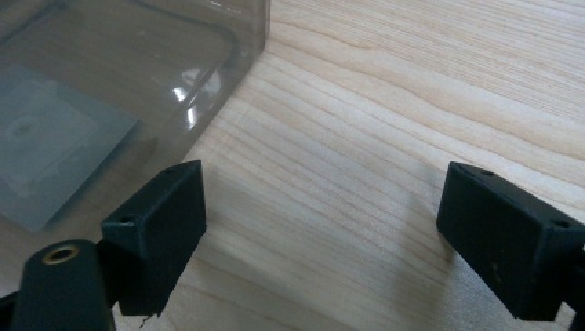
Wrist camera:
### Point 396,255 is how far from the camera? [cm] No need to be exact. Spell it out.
ten centimetres

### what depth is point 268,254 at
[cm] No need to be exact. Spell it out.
ten centimetres

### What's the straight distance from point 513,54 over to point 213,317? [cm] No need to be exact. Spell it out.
seventeen centimetres

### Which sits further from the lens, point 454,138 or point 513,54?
point 513,54

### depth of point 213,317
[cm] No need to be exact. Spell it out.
nine centimetres

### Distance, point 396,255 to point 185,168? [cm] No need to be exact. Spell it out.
seven centimetres

